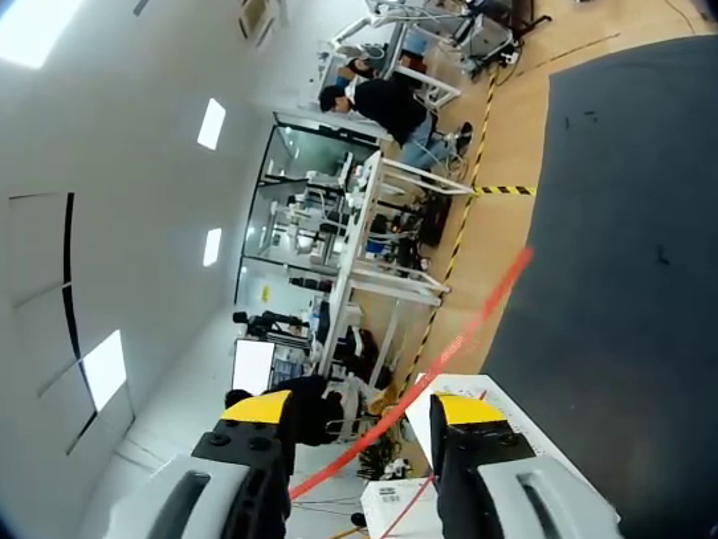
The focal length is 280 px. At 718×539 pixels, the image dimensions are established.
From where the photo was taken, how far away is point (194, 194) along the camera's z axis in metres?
3.033

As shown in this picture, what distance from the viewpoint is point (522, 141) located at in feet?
4.364

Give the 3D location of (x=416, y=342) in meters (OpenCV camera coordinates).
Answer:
(0.471, 0.596, 2.205)

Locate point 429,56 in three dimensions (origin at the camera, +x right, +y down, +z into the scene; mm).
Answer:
(1085, -3340, 3326)

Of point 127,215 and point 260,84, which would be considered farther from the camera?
point 260,84

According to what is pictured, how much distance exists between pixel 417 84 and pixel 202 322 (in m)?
5.002

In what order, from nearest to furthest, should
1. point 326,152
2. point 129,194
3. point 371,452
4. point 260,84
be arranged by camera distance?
point 129,194, point 371,452, point 260,84, point 326,152

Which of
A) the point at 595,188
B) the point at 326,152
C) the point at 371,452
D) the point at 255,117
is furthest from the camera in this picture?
the point at 326,152

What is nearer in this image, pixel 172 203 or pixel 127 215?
pixel 127 215

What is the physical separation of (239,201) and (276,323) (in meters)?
2.948

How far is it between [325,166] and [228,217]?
2.275m

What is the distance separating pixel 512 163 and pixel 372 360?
2.413m

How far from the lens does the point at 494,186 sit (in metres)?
1.574

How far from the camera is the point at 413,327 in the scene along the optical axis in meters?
2.302

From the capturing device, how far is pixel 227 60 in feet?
7.881

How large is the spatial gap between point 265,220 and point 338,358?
11.577 feet

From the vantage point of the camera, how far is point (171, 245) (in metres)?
2.791

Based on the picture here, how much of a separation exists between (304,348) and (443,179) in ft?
7.918

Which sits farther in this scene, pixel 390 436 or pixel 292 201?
pixel 292 201

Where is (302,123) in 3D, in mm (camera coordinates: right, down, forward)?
(-1146, -2951, 5040)

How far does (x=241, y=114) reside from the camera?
3599mm

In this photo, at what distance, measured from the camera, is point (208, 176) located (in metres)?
3.324

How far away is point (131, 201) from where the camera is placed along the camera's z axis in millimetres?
1792
